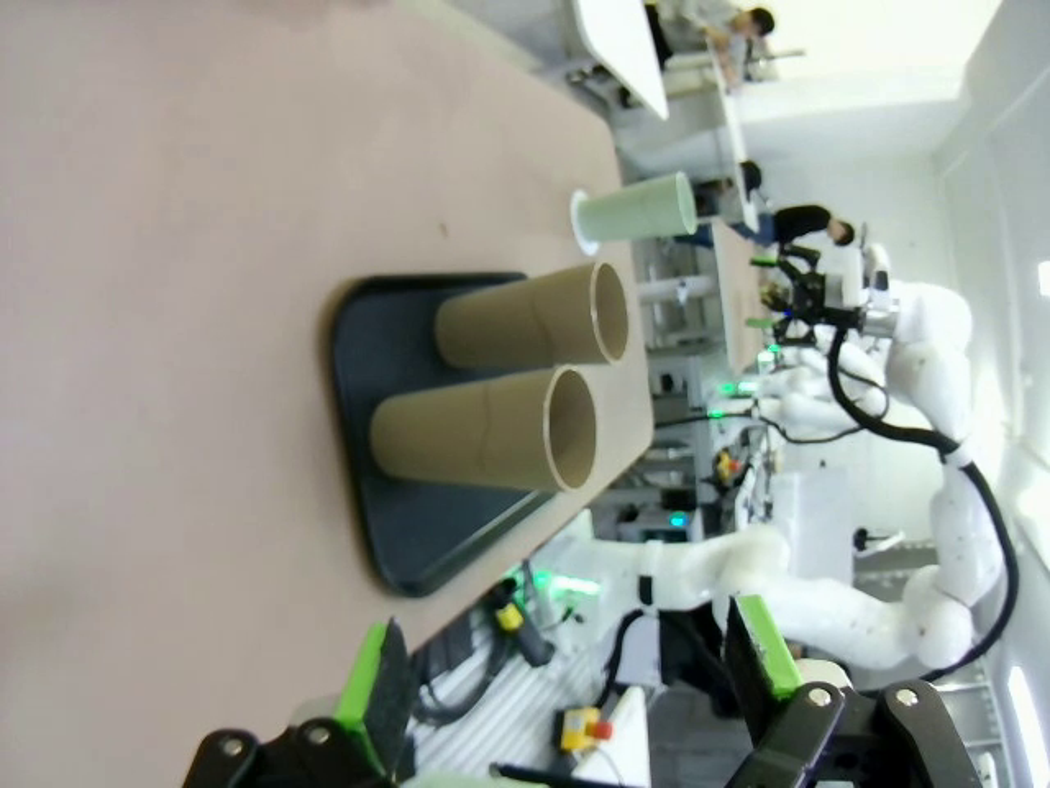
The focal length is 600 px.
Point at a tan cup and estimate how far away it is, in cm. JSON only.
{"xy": [515, 430], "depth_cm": 37.2}
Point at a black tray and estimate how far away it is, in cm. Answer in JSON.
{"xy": [424, 529], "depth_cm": 50.1}
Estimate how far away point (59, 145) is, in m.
0.232
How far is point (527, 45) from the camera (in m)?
2.956
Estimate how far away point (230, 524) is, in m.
0.337
